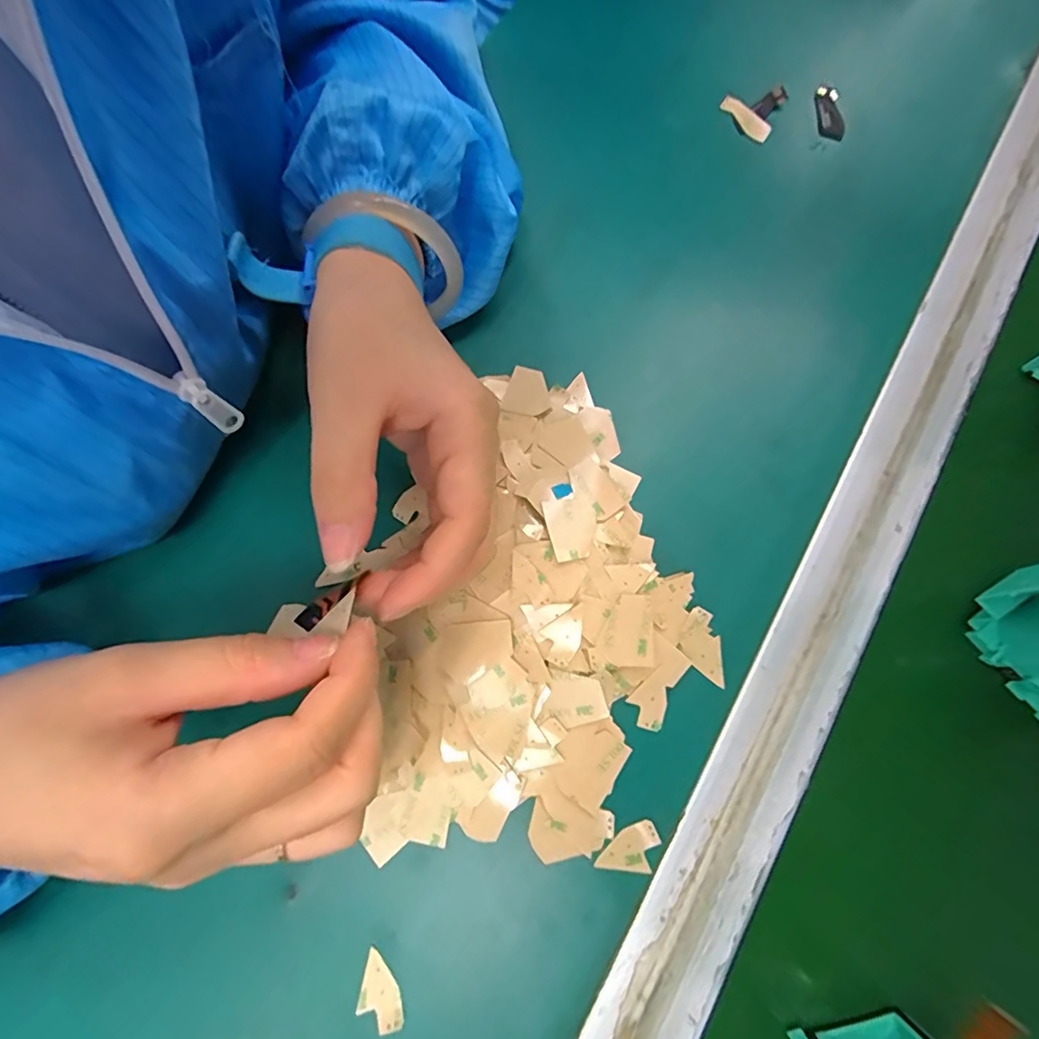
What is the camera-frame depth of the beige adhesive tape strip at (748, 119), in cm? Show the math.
Edge pixels: (721, 101), (767, 137)
Actual span across the view ≈ 3.5 cm
Apparent span = √((767 - 721)² + (137 - 101)²) = 58 px
Focal length ≈ 550 px
Distance = focal length × actual span / apparent span = 550 × 3.5 / 58 = 33.2 cm
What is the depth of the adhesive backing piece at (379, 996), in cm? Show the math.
Edge pixels: (371, 947), (383, 1035)
Actual span across the view ≈ 3.3 cm
Apparent span = √((383 - 371)² + (1035 - 947)²) = 89 px
Distance = focal length × actual span / apparent span = 550 × 3.3 / 89 = 20.4 cm
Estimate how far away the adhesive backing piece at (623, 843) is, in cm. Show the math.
Edge pixels: (594, 867), (652, 822)
Actual span across the view ≈ 2.8 cm
Apparent span = √((652 - 594)² + (867 - 822)²) = 73 px
Distance = focal length × actual span / apparent span = 550 × 2.8 / 73 = 21.1 cm
